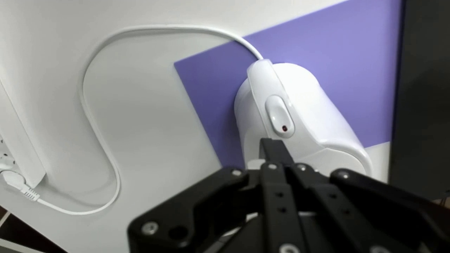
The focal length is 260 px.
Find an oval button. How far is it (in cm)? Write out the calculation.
Position in the image: (277, 111)
Edges: (269, 96), (288, 137)
Apparent size = √((288 − 269)² + (137 − 96)²) = 45 px
True size ≈ 4.0 cm
Distance = focal length × true size / apparent size = 260 × 4.0 / 45 = 23.1 cm
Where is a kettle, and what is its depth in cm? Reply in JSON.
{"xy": [313, 94], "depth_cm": 28.2}
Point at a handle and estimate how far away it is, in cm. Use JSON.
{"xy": [261, 79], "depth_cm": 24.5}
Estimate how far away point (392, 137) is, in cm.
44.8
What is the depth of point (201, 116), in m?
0.41
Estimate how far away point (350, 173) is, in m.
0.12
